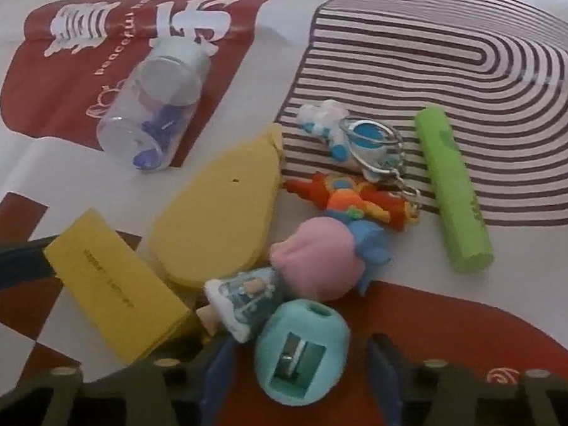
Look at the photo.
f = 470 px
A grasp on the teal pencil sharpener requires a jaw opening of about 1.1 inches.
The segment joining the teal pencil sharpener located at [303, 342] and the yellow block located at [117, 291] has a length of 2.9 inches.
